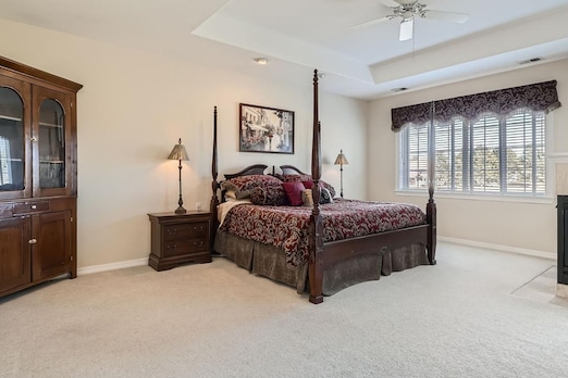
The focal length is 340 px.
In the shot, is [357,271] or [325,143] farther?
[325,143]

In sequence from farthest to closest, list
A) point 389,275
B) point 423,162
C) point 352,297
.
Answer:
1. point 423,162
2. point 389,275
3. point 352,297

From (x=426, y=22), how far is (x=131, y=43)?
3485mm

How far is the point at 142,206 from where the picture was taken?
4.47m

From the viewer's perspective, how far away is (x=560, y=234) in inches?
123

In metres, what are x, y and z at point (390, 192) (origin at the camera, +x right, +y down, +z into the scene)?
(2.08, 0.07, 6.59)

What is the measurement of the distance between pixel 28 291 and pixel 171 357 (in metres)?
2.14

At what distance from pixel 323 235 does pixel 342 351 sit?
3.78 ft

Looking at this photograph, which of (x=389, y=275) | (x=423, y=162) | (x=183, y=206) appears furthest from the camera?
(x=423, y=162)

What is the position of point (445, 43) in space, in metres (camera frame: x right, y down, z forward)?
(2.23, -2.00, 4.53)

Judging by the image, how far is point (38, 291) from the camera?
348 centimetres

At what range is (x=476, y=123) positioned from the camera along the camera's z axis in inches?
207

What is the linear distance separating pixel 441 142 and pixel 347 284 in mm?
3557

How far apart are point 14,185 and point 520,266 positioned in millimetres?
5469

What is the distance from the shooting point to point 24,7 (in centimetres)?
331

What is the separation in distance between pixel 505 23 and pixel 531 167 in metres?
2.06

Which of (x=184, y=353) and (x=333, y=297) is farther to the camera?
(x=333, y=297)

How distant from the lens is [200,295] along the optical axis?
3283mm

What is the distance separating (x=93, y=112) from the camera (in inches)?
161

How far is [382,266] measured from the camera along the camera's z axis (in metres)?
3.81

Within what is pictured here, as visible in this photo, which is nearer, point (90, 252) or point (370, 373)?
point (370, 373)

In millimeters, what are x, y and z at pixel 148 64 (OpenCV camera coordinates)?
(-1701, -1582, 4435)

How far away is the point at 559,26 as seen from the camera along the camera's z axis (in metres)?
3.57
